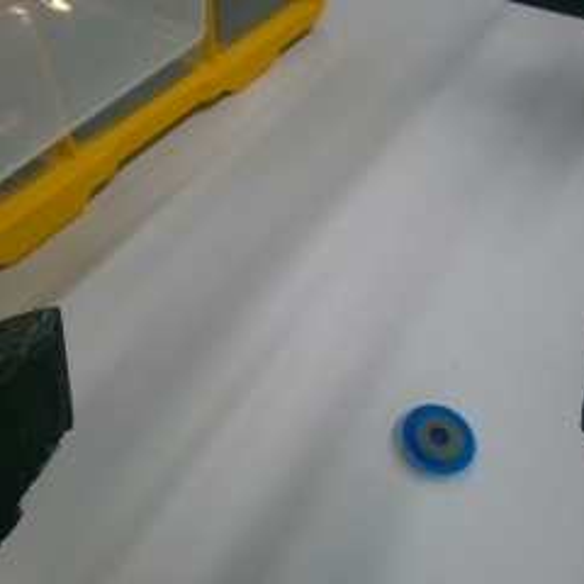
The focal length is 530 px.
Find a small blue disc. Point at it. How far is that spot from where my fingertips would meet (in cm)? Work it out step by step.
Where the fingertips would meet: pixel (325, 327), depth ≈ 11.4 cm
Small blue disc: pixel (439, 444), depth ≈ 20.9 cm
Forward = object depth − fingertip depth = 20.9 − 11.4 = 9.5 cm
Right of the fingertips ≈ 5.3 cm
Down from the fingertips ≈ 5.3 cm
Straight-line distance = √(forward² + right² + down²) = √(9.5² + 5.3² + 5.3²) = 12.1 cm
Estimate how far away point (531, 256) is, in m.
0.28
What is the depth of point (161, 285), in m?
0.26
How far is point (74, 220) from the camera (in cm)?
28.6
